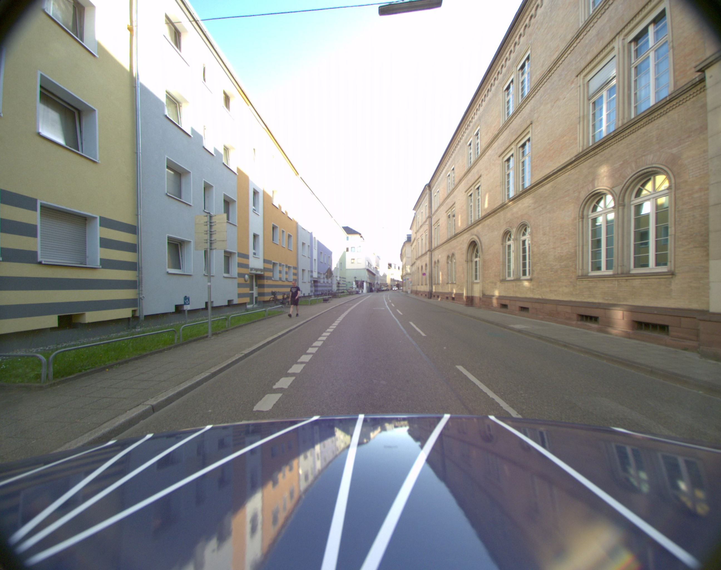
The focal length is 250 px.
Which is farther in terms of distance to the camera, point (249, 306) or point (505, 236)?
point (249, 306)

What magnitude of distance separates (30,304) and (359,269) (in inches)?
2421

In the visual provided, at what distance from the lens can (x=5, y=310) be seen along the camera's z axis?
4.95 meters

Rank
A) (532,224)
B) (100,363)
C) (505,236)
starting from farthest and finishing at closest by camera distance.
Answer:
(505,236) → (532,224) → (100,363)

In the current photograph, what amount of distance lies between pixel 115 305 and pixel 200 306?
3.56m

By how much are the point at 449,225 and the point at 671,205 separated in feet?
62.5

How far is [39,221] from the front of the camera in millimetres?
5687

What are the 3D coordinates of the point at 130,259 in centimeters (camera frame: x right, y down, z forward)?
(-698, -86, 764)

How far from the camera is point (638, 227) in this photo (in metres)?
7.14

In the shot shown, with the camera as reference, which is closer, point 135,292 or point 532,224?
point 135,292

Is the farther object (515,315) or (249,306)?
(249,306)

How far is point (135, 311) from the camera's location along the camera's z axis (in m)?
7.76

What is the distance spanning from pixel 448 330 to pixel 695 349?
5.75 metres

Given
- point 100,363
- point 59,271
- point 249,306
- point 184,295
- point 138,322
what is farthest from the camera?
point 249,306

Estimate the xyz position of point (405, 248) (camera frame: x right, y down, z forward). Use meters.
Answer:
(11.96, -10.62, 69.58)

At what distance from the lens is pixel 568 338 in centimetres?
775

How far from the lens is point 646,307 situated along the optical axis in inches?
258

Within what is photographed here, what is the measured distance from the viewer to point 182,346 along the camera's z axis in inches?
256

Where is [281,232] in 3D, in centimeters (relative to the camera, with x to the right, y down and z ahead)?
(-633, -438, 1997)

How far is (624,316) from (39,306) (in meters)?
14.4

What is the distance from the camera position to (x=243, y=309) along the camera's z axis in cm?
1442

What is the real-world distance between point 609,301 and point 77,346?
14584 millimetres

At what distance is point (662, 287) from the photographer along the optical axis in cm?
619
